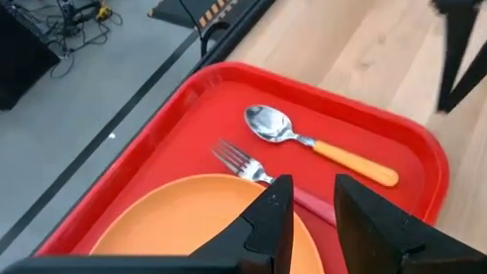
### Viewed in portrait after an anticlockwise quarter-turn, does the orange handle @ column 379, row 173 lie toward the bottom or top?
top

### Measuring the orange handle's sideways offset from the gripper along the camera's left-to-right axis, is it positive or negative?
positive

